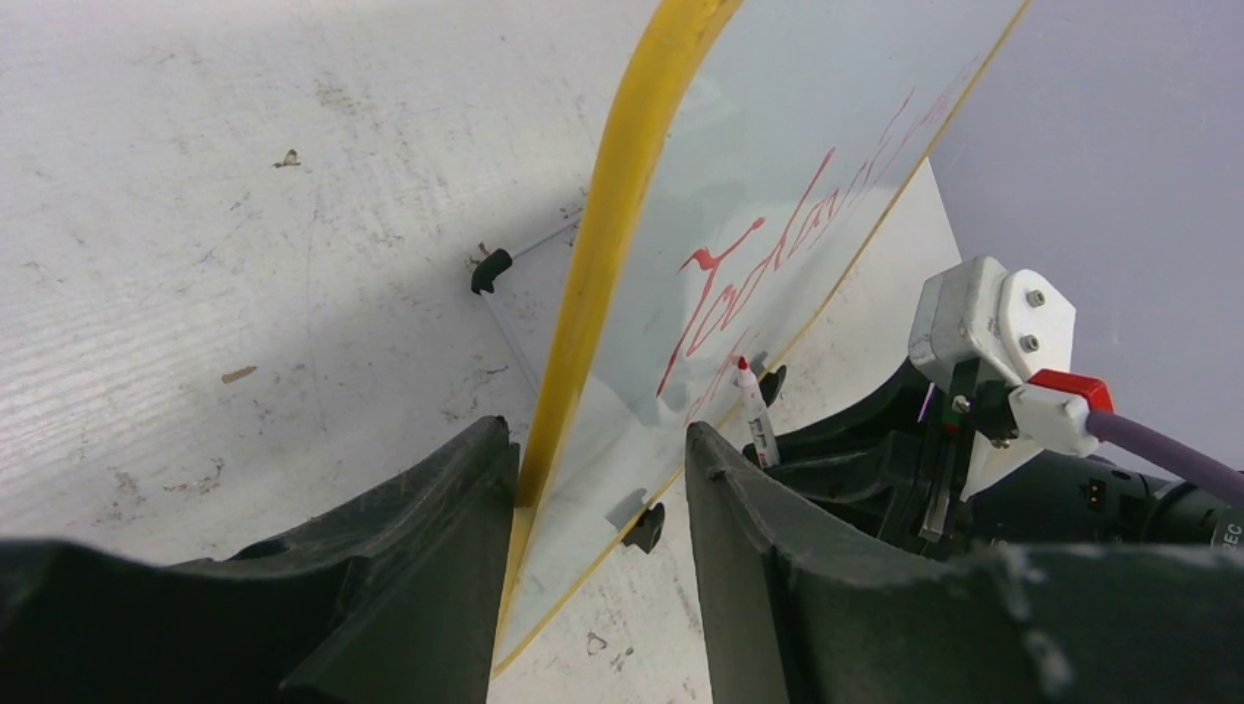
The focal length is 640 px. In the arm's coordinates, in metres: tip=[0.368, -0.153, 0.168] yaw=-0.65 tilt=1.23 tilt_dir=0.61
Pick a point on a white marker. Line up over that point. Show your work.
White marker: at (757, 433)
Where the gripper would land: (596, 431)
Gap right in the image ≈ 0.163 m
Gap up in the image ≈ 0.018 m
Image right, in the arm's axes = (cos(yaw), sin(yaw)) = (cos(-0.65), sin(-0.65)) = (0.796, -0.605)
Image up, in the arm's axes = (-sin(yaw), cos(yaw)) = (0.605, 0.796)
Move = gap right · image right + gap up · image up = 0.163 · (0.796, -0.605) + 0.018 · (0.605, 0.796) = (0.141, -0.084) m
New position = tip + move = (0.368, -0.153) + (0.141, -0.084) = (0.509, -0.237) m
Distance to move = √(0.141² + (-0.084)²) = 0.164 m
Already lined up (within 0.02 m)? 0.164 ≥ 0.02, so no
